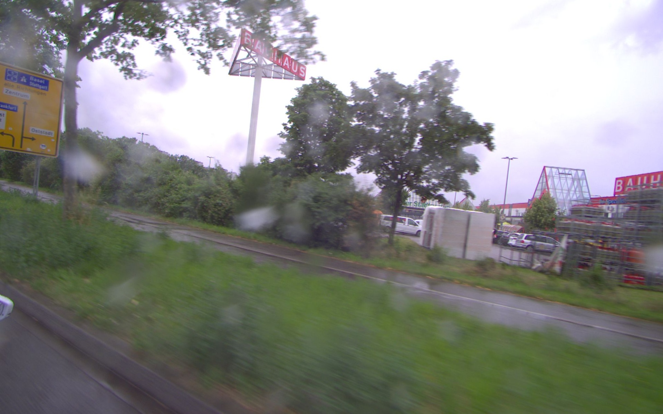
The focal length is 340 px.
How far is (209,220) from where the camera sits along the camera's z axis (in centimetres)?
1554

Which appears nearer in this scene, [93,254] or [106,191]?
[93,254]

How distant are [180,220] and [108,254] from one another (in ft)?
36.8

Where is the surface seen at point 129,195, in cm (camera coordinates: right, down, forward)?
(-1201, -118, 2009)

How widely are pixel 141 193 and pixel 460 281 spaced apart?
17.7 metres

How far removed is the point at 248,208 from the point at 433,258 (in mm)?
8617

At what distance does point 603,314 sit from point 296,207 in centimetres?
957

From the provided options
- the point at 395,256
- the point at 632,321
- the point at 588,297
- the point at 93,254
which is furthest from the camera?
the point at 395,256

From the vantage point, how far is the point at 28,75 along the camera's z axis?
43.4ft

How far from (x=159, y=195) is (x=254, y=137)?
27505 mm

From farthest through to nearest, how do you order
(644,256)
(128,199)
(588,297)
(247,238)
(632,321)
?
(128,199)
(644,256)
(247,238)
(588,297)
(632,321)

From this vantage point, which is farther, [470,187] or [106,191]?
[106,191]

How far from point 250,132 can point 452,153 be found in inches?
1393

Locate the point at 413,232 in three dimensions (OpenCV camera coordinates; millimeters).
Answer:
(8604, 1646, 36516)

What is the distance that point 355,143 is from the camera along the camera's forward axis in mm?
14818

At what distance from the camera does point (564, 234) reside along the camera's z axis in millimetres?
14704

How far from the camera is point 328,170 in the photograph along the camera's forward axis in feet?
70.3

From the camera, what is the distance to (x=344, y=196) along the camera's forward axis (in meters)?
12.0

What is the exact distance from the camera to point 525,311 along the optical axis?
6.60 meters

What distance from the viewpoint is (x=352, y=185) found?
13431 mm

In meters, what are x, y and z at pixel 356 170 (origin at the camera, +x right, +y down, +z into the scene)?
(1.31, -2.47, 19.06)

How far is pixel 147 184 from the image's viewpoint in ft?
66.2

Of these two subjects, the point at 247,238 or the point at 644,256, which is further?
the point at 644,256
